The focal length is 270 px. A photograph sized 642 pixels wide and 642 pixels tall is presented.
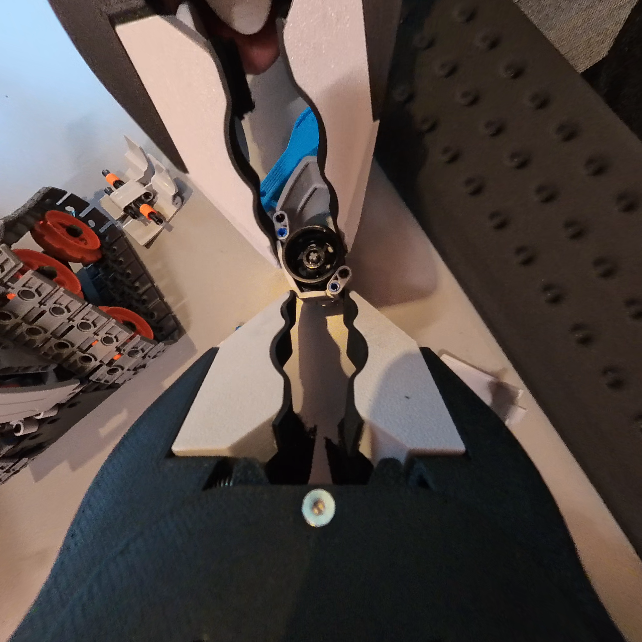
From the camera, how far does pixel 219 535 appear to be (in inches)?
1.80

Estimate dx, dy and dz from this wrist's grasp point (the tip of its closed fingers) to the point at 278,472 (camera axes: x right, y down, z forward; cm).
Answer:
(-2.6, 10.5, 0.8)

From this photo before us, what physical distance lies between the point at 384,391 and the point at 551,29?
1.496 m

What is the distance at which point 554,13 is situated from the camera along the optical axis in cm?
90.4

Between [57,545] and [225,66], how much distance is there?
29.5cm

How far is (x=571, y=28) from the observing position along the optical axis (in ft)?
2.916

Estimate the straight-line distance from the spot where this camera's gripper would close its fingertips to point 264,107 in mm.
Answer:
143

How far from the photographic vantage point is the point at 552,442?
0.136 m

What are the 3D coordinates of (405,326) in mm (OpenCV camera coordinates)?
(49, 3, 155)

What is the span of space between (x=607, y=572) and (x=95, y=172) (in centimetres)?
39.8

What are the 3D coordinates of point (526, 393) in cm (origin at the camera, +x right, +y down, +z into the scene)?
(10.7, 3.8, 14.1)

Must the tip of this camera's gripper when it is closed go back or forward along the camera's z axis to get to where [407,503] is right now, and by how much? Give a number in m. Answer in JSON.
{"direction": "back", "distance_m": 0.102}

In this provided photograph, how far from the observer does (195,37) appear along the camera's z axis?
3.23 inches

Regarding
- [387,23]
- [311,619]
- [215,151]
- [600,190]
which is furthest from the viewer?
[600,190]

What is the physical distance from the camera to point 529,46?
138mm

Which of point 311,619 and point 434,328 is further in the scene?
point 434,328

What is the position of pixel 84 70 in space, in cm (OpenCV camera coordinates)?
(-19.5, -20.7, 22.2)

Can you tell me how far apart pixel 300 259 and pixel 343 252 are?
24mm

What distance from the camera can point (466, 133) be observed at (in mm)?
140

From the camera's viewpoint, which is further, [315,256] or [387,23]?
[315,256]

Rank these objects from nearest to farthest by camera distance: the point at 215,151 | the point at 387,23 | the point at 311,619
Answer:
the point at 311,619 → the point at 387,23 → the point at 215,151

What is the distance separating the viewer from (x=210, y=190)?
112mm

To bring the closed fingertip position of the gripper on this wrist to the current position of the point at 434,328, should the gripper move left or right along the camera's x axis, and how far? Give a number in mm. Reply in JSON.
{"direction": "right", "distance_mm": 64}

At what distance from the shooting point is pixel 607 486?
0.122 metres

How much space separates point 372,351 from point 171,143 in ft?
0.345

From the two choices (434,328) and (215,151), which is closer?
(215,151)

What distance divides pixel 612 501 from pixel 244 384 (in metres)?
0.173
